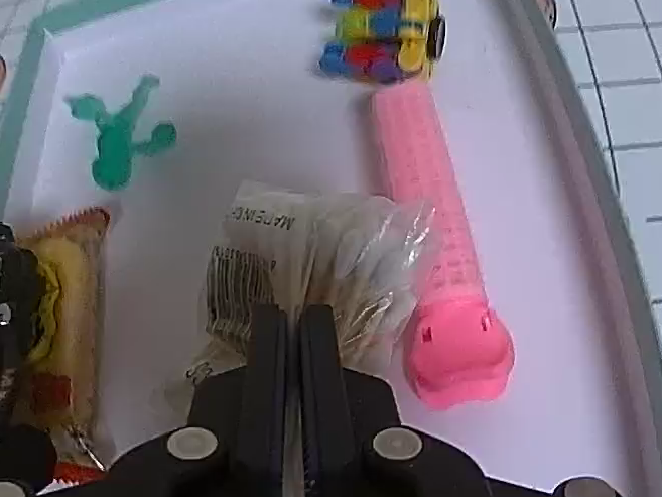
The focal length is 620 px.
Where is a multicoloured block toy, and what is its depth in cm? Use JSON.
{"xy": [392, 27], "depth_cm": 21.4}
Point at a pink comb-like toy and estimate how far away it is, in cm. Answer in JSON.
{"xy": [459, 346], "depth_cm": 15.5}
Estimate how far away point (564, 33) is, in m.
0.235
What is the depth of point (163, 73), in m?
0.286
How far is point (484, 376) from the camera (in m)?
0.149
